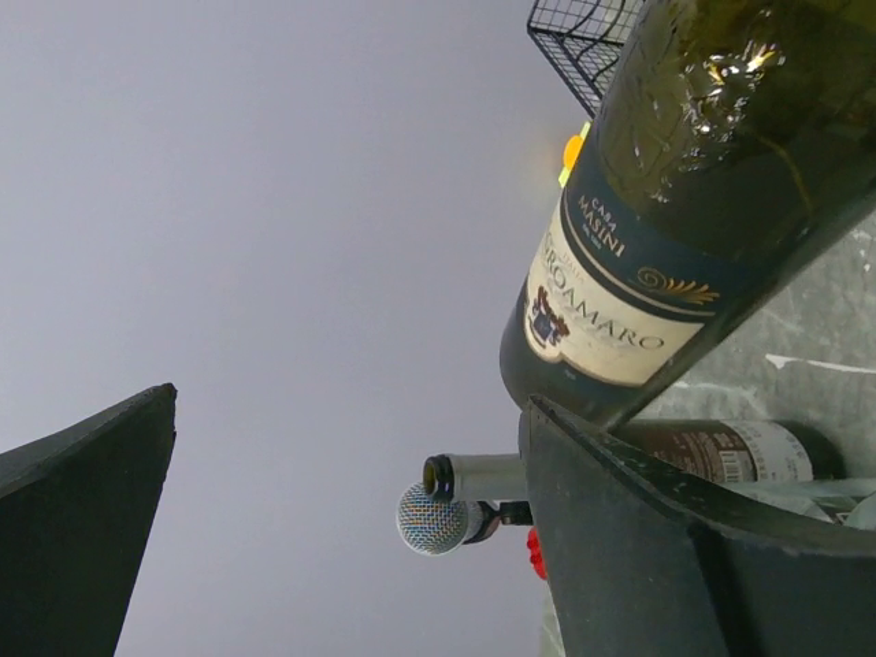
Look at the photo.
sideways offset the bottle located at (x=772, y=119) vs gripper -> 90 millimetres to the right.
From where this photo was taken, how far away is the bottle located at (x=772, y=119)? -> Approx. 122 millimetres.
